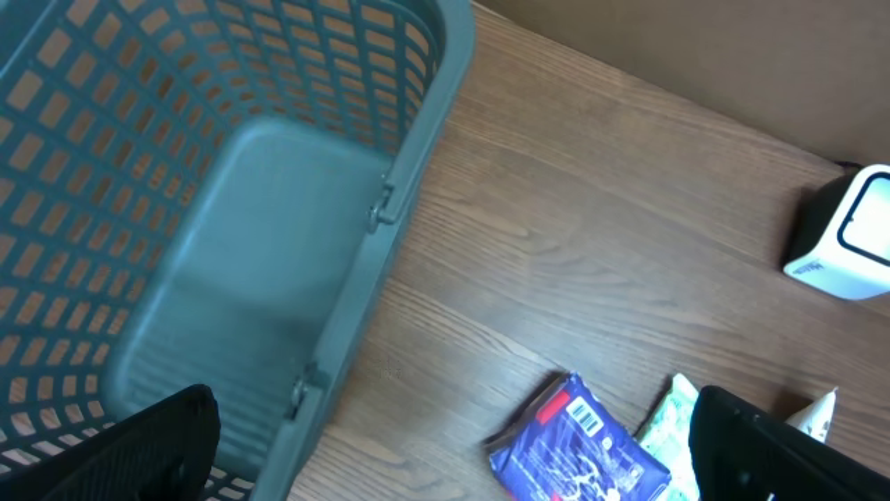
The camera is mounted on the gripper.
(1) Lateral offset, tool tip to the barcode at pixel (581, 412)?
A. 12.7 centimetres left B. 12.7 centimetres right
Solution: B
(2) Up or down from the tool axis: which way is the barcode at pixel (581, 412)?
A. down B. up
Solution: A
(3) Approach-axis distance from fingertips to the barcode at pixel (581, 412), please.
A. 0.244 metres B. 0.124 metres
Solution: A
